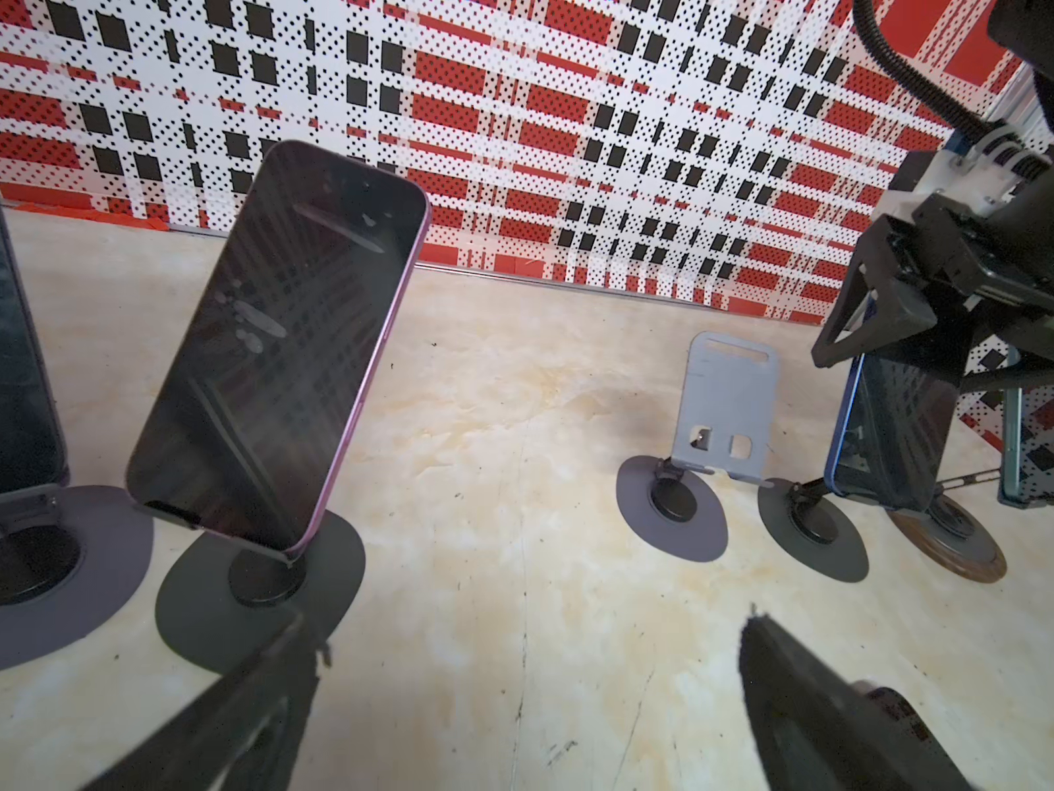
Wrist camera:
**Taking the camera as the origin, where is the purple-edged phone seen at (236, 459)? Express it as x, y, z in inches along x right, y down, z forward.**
-4.3, 0.9, 6.6

